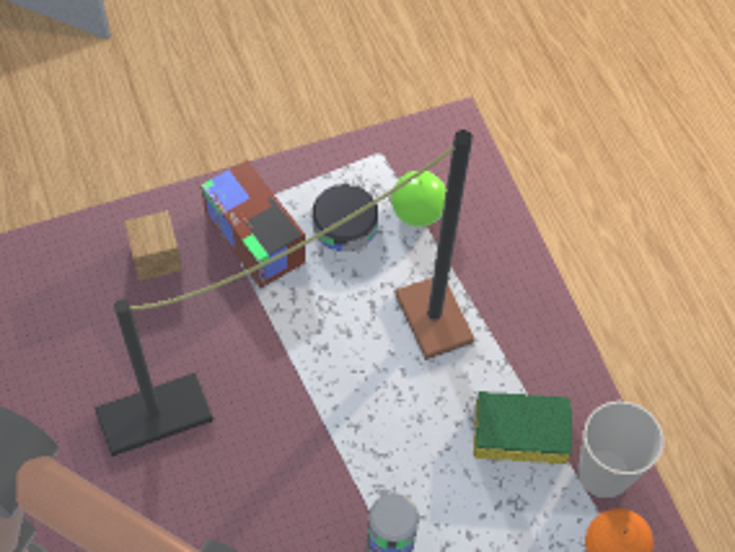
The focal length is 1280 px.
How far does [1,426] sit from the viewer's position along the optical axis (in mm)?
952

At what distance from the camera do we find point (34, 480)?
3.099 feet

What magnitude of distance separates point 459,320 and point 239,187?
0.321m

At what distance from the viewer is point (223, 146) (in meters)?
2.542

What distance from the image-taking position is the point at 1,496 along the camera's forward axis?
935mm

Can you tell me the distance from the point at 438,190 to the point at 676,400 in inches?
34.42

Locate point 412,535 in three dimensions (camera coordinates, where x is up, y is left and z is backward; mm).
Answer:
(-272, -48, -1337)

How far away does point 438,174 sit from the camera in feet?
5.629

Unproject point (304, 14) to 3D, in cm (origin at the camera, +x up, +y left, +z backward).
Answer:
(54.4, 13.3, -271.3)

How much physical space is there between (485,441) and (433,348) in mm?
144

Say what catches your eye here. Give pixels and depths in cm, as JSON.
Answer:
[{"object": "box", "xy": [252, 224], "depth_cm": 158.6}, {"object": "block", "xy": [153, 244], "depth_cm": 158.4}, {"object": "can", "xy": [392, 535], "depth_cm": 132.6}, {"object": "cup", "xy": [617, 447], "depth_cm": 150.7}]

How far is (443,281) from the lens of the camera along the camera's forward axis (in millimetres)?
1506

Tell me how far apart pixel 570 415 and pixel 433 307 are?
0.690 feet

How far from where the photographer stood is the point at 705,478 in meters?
2.223

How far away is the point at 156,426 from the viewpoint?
59.33 inches
